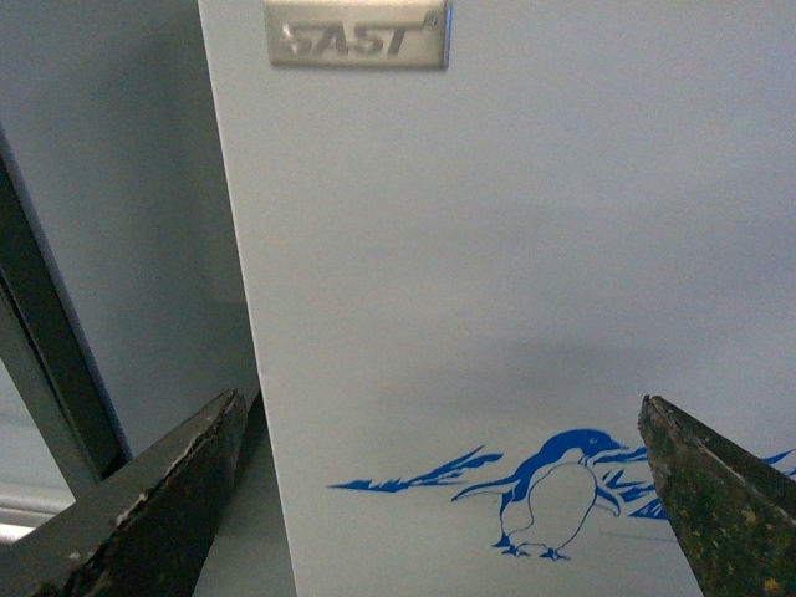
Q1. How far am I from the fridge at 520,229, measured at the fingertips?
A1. 13.7 cm

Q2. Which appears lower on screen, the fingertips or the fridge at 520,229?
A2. the fingertips

